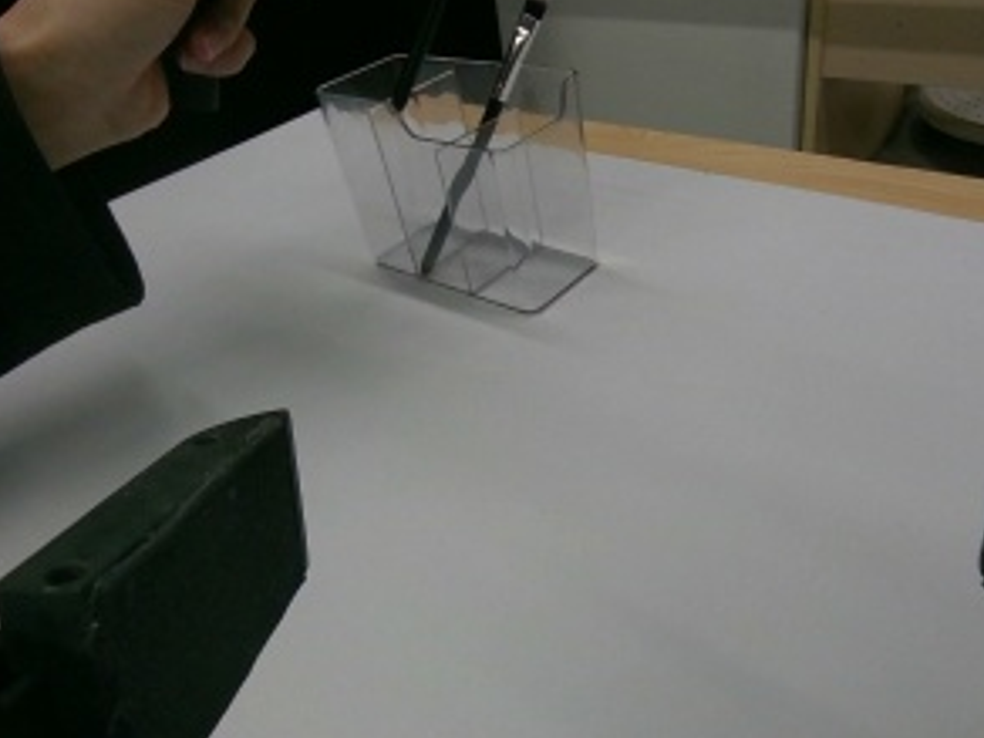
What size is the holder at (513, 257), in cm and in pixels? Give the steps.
Physical span ~ 12.2 cm
Opposite edges: (443, 59), (472, 293)
Span in pixels = sqrt((472 - 443)**2 + (293 - 59)**2) = 236 px
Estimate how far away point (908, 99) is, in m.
1.910
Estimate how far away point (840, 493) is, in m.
0.256
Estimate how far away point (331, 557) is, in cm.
26.2
